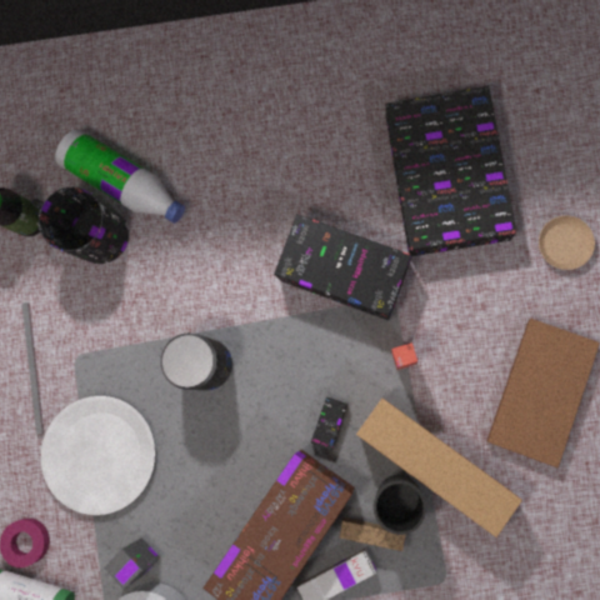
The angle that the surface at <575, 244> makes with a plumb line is 90°.
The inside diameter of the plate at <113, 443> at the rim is 158mm.
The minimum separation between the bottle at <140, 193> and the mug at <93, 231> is 12mm.
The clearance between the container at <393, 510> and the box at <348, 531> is 10mm.
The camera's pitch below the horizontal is 80°.
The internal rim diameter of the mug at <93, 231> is 86mm.
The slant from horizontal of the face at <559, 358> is 0°.
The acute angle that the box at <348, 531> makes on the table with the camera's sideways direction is 11°.
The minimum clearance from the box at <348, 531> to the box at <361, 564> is 12mm.
